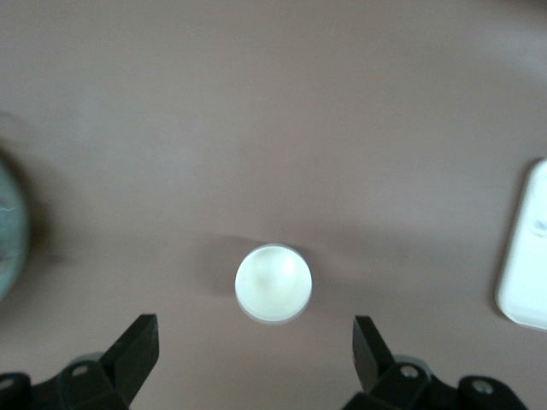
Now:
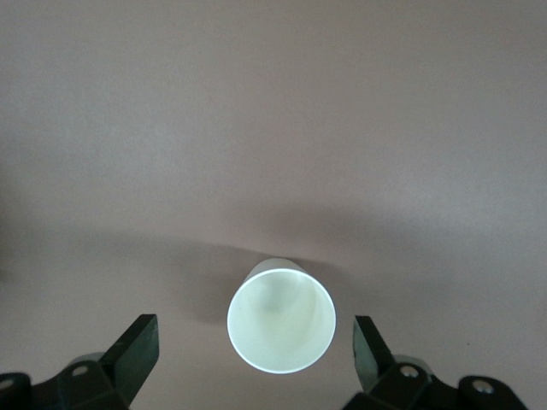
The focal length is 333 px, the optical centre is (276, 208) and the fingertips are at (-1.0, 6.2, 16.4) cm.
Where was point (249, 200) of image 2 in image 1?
[251, 201]
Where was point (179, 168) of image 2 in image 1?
[197, 179]
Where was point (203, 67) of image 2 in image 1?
[214, 104]
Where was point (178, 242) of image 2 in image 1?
[197, 234]
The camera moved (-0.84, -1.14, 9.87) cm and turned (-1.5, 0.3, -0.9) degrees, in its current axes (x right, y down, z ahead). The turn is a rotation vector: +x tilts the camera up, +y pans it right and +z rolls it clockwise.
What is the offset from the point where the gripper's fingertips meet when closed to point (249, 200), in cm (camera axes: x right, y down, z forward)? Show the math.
Match in image 1: (251, 201)
Lens distortion: small
With the camera's turn undone = (251, 201) rotated by (1.5, -0.3, 0.9) degrees = (249, 192)
Parallax in y = 192 - 200 = -8 px, too small to triangulate
Depth ≈ 30.9 cm
Right of the camera = (x - centre x) * depth / focal length = (249 - 276) * 30.9 / 333 = -2.5 cm
Down from the camera = (y - centre y) * depth / focal length = (200 - 208) * 30.9 / 333 = -0.7 cm
From the fingertips = (right, down, depth) - fingertips = (-2.5, -0.7, 30.9) - (-1.0, 6.2, 16.4) = (-1.5, -6.9, 14.5) cm
Between the fingers? no
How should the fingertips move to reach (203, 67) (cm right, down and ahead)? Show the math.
Match in image 1: (214, 104)
Lens distortion: small
With the camera's turn undone = (214, 104) rotated by (1.5, -0.3, 0.9) degrees = (213, 93)
Parallax in y = 93 - 67 = 26 px
Pixels from centre = 93 - 208 = -115 px
Depth = (focal length * move down - pixels from centre * move ahead) / parallax = (333 * (-1.14) - (-115) * 9.87) / 26 = (-379.62 - (-1135.05)) / 26 = 755.43 / 26 = 29.1 cm
Right of the camera = (x - centre x) * depth / focal length = (203 - 276) * 29.1 / 333 = -6.4 cm
Down from the camera = (y - centre y) * depth / focal length = (67 - 208) * 29.1 / 333 = -12.3 cm
From the fingertips = (right, down, depth) - fingertips = (-6.4, -12.3, 29.1) - (-1.0, 6.2, 16.4) = (-5.4, -18.5, 12.7) cm
Between the fingers? no
